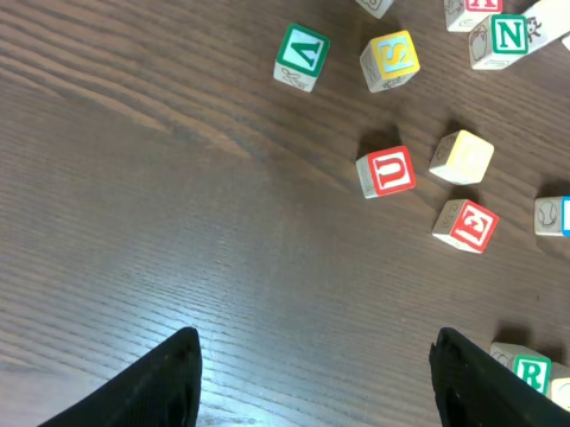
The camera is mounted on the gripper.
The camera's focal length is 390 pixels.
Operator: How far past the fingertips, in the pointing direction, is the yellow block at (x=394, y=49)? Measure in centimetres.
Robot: Approx. 22.2 cm
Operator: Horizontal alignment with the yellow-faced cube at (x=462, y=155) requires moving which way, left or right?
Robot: Right
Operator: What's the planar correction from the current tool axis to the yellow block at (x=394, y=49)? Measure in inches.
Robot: 2.2 in right, 2.3 in up
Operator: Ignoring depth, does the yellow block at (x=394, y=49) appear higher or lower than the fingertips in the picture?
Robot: Higher
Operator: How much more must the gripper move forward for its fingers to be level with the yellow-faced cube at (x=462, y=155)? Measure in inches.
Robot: Approx. 7.7 in
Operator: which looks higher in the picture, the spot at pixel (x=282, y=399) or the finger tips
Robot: The finger tips
